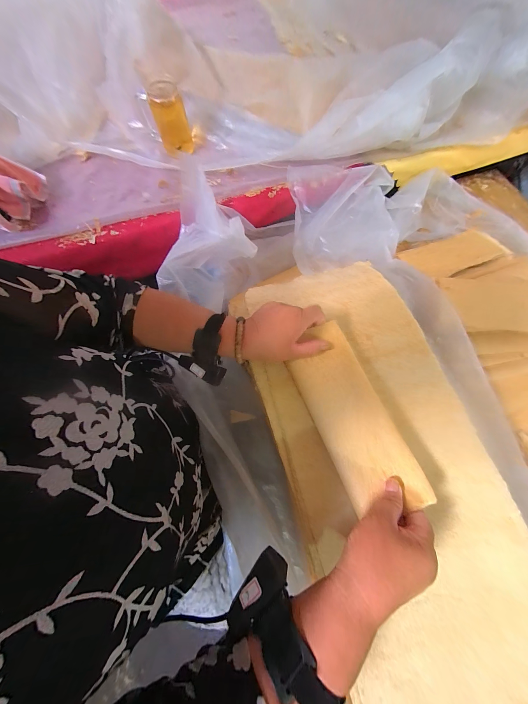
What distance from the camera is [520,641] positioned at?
0.833 feet

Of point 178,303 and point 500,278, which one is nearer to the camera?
point 178,303

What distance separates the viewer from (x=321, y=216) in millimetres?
540

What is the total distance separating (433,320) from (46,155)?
3.222ft

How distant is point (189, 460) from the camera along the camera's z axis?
327 millimetres

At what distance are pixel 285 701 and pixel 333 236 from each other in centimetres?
66.6

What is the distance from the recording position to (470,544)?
11.34 inches

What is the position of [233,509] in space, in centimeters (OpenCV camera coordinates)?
(-4.9, 24.9, 36.5)

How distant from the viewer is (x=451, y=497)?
308 mm

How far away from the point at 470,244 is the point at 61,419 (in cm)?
85.2

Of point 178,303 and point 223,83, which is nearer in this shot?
point 178,303

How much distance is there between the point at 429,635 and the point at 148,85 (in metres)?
1.069

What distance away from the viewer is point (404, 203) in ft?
1.816

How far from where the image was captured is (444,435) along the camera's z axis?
0.327 m

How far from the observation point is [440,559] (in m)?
0.288

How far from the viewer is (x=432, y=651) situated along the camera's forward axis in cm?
25.9

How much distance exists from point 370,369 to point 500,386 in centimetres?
34.1

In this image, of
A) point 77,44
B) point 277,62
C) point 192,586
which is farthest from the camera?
point 277,62

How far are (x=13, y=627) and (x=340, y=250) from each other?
2.170 ft

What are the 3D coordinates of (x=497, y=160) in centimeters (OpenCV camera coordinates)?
(68.1, -55.9, 67.3)

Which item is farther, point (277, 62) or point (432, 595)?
point (277, 62)

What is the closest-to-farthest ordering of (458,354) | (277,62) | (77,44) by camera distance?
(458,354)
(77,44)
(277,62)

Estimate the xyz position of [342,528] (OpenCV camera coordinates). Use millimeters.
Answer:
(103, 231, 302)
